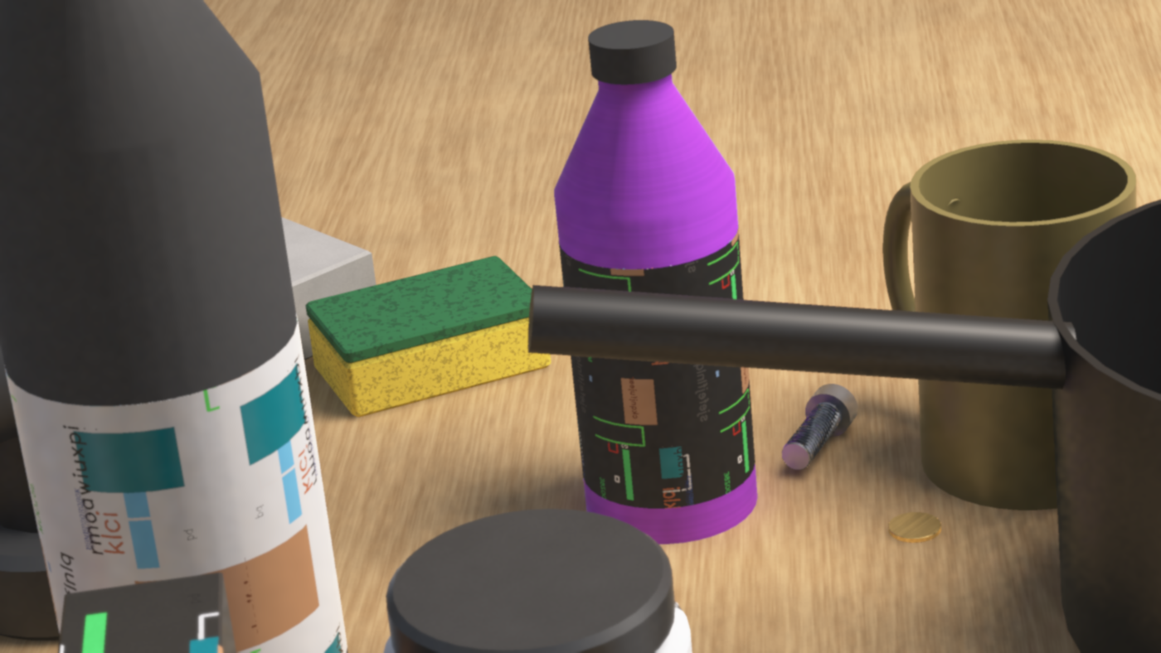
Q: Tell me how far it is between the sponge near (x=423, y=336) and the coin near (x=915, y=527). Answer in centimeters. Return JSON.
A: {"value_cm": 23.1}
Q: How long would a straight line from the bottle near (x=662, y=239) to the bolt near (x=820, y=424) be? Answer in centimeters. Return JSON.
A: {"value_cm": 13.4}
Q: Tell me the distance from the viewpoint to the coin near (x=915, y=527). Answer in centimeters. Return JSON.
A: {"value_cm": 94.8}
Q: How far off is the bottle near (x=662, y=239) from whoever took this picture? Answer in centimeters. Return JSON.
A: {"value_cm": 90.6}
